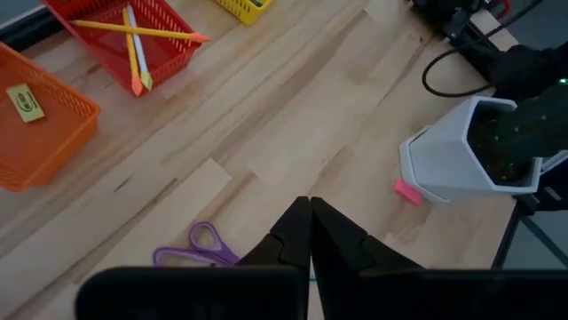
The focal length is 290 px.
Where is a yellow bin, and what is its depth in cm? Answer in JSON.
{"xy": [247, 16], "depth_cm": 43.8}
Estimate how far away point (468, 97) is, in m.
0.588
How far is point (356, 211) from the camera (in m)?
0.443
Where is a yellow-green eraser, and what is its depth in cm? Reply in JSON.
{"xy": [24, 101], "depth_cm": 32.7}
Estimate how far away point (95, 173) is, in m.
0.339
